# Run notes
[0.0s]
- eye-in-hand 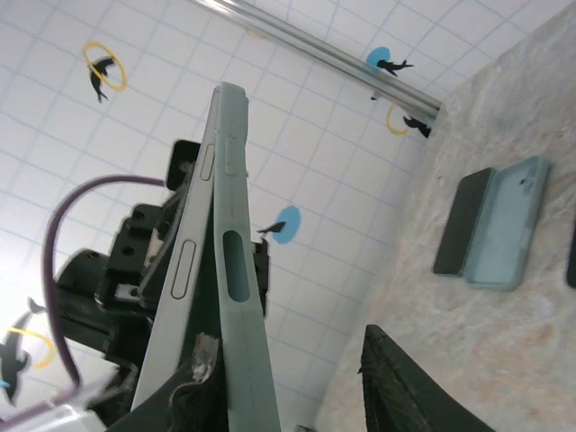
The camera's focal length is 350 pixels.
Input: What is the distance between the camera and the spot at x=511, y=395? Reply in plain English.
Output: Measured from the camera, the spot at x=511, y=395 is 11.4 inches away.
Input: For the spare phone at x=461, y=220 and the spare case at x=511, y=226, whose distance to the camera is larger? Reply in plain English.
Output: Of the spare phone at x=461, y=220 and the spare case at x=511, y=226, the more distant from the viewpoint is the spare phone.
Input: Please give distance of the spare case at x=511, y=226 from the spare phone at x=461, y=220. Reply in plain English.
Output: The spare case at x=511, y=226 and the spare phone at x=461, y=220 are 3.4 inches apart.
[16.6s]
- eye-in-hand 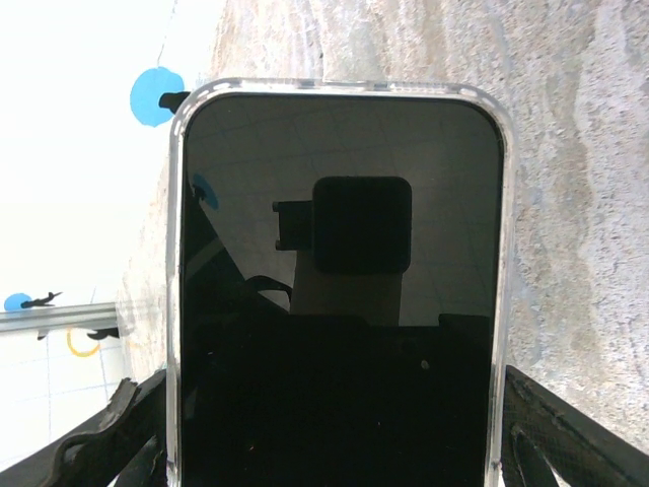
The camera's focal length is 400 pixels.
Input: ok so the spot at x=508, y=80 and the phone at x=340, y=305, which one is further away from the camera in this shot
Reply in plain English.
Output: Ranking the spot at x=508, y=80 and the phone at x=340, y=305 by depth, the farther comes out as the spot at x=508, y=80.
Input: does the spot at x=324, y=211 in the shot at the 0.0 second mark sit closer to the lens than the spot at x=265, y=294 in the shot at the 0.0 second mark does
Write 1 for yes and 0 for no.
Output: 0
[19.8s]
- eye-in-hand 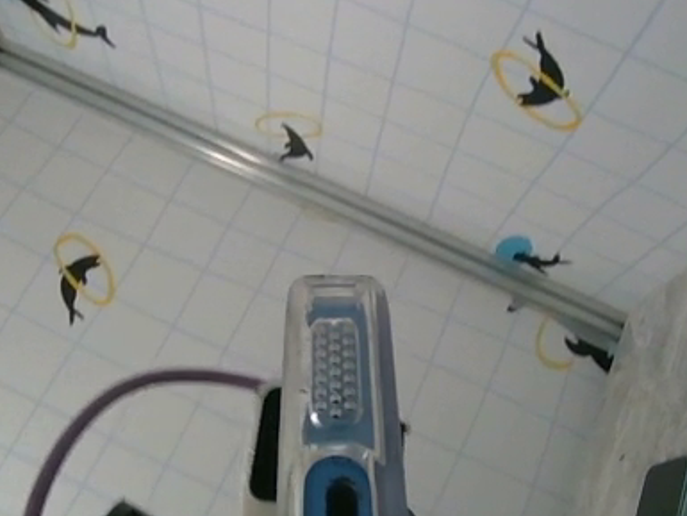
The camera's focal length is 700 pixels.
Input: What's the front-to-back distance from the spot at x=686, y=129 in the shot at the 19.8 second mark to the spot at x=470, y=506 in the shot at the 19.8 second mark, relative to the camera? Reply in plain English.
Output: The depth of the spot at x=470, y=506 in the shot at the 19.8 second mark exceeds that of the spot at x=686, y=129 in the shot at the 19.8 second mark by 8.9 inches.
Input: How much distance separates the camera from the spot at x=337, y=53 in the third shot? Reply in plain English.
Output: In camera coordinates, the spot at x=337, y=53 in the third shot has a depth of 28.7 inches.
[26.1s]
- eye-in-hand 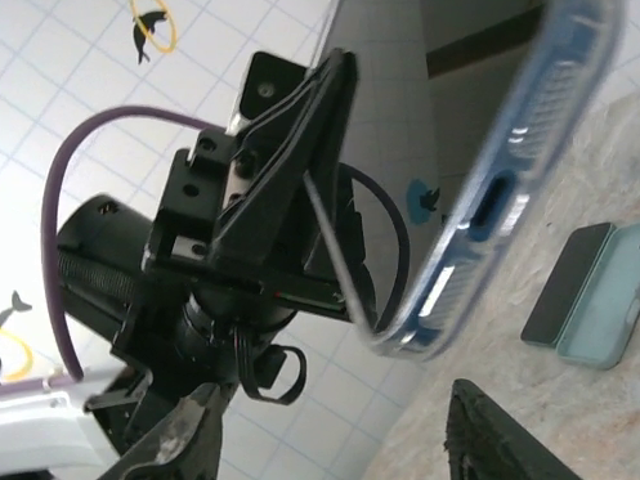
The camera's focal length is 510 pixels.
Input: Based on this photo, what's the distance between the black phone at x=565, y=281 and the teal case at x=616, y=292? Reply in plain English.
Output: The direct distance between the black phone at x=565, y=281 and the teal case at x=616, y=292 works out to 3.0 inches.
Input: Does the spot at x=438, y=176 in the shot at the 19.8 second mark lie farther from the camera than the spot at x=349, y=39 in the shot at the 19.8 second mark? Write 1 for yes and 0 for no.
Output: 1
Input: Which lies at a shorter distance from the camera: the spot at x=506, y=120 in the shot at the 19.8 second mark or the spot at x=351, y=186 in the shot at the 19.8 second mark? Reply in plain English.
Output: Of the spot at x=506, y=120 in the shot at the 19.8 second mark and the spot at x=351, y=186 in the shot at the 19.8 second mark, the lower depth value goes to the spot at x=506, y=120 in the shot at the 19.8 second mark.
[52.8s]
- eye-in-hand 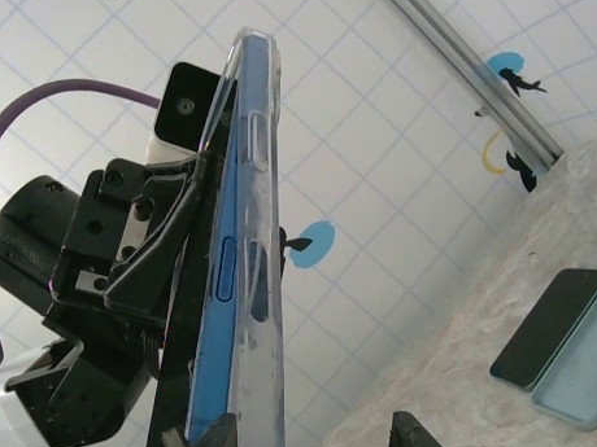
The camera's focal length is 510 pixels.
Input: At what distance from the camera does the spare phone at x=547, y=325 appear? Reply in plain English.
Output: From the viewpoint of this photo, the spare phone at x=547, y=325 is 19.8 inches away.
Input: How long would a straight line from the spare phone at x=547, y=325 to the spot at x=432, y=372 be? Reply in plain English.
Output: From the spare phone at x=547, y=325 to the spot at x=432, y=372 it is 6.6 inches.
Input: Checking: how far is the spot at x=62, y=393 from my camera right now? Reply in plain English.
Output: Judging by eye, the spot at x=62, y=393 is 11.9 inches from the camera.
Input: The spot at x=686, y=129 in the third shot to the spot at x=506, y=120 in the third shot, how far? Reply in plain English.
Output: Taking depth into account, the spot at x=686, y=129 in the third shot and the spot at x=506, y=120 in the third shot are 6.6 inches apart.
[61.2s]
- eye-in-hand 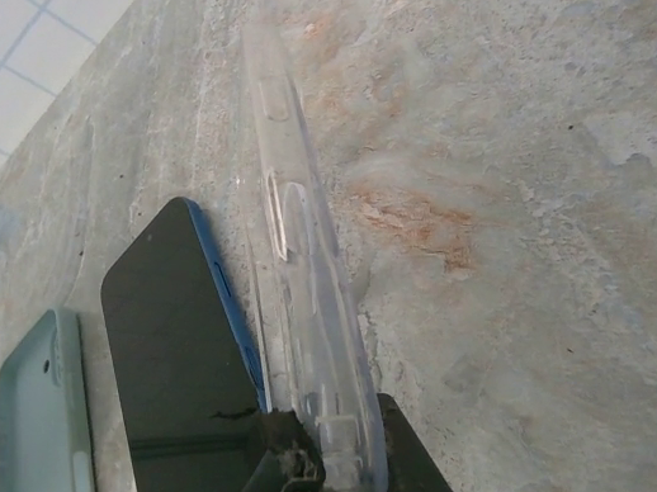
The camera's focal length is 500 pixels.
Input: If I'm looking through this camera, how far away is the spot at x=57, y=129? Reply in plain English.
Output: The spot at x=57, y=129 sits 14.8 inches from the camera.
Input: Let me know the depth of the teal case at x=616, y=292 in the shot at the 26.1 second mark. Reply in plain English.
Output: The camera sees the teal case at x=616, y=292 in the shot at the 26.1 second mark at a depth of 17.9 inches.
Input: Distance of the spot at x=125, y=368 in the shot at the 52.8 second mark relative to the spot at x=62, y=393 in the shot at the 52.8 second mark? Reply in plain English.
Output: The direct distance between the spot at x=62, y=393 in the shot at the 52.8 second mark and the spot at x=125, y=368 in the shot at the 52.8 second mark works out to 1.6 inches.
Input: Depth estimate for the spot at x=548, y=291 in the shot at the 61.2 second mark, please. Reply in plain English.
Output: The camera sees the spot at x=548, y=291 in the shot at the 61.2 second mark at a depth of 5.1 inches.
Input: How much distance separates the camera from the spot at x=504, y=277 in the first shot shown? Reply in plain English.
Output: The range from the camera to the spot at x=504, y=277 in the first shot shown is 13.8 inches.
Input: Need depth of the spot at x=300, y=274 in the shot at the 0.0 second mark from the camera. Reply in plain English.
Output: The photo places the spot at x=300, y=274 in the shot at the 0.0 second mark at a depth of 28.7 inches.
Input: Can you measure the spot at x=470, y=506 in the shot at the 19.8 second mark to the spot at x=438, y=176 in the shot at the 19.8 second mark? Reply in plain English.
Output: The 3D distance between the spot at x=470, y=506 in the shot at the 19.8 second mark and the spot at x=438, y=176 in the shot at the 19.8 second mark comes to 15.8 inches.
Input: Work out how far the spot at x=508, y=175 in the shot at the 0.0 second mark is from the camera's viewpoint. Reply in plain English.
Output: The spot at x=508, y=175 in the shot at the 0.0 second mark lies at roughly 16.4 inches from the camera.
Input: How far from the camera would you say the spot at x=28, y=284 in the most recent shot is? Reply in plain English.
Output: The distance between the camera and the spot at x=28, y=284 in the most recent shot comes out to 12.8 inches.
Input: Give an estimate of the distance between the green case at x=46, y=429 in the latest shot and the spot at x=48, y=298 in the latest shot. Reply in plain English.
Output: The vector from the green case at x=46, y=429 in the latest shot to the spot at x=48, y=298 in the latest shot has a length of 3.2 inches.
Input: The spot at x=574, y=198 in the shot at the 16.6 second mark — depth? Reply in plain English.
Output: The spot at x=574, y=198 in the shot at the 16.6 second mark has a depth from the camera of 5.9 inches.
